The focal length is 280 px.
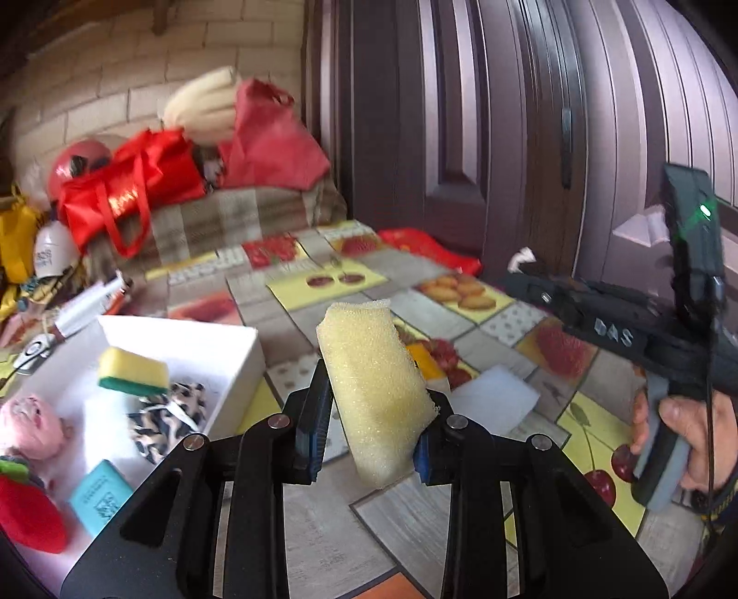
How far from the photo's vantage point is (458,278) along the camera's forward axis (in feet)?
1.356

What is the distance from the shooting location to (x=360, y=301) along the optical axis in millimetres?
362

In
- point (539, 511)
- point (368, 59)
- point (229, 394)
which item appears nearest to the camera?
point (539, 511)

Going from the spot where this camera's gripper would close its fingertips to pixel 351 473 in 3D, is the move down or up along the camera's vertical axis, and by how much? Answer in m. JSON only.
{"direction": "down", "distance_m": 0.075}

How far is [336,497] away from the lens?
0.141 metres

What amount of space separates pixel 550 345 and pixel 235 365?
12.63 inches

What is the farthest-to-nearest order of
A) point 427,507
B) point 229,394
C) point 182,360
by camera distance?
point 182,360, point 229,394, point 427,507

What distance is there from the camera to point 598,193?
0.398 metres

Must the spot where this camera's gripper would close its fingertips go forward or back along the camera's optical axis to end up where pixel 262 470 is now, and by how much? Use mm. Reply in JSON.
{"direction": "back", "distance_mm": 74}

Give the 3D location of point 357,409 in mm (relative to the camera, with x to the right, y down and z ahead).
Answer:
(-2, 31, 79)

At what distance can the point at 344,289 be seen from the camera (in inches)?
15.51

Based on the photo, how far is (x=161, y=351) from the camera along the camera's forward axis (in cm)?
24.8

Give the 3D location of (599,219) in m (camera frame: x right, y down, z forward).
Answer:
(0.471, -0.167, 0.408)

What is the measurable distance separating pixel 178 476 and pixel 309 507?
114mm

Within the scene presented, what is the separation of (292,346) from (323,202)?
0.534m

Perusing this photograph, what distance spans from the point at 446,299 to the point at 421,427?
0.958ft

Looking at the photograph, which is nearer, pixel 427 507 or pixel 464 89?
pixel 427 507

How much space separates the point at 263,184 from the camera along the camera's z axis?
650mm

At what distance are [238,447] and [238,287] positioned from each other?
38.0cm

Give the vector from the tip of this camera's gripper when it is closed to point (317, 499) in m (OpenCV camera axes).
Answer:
(-0.028, 0.084, 0.009)

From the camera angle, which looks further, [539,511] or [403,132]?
[403,132]

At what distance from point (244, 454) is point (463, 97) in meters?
0.824

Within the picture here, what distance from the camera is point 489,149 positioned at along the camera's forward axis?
1.890 ft

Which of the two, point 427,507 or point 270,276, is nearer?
point 427,507

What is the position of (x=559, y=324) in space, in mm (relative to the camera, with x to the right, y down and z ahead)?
(236, 27, 287)

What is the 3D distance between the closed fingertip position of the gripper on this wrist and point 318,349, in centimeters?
15.5

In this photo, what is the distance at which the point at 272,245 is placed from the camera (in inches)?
21.10
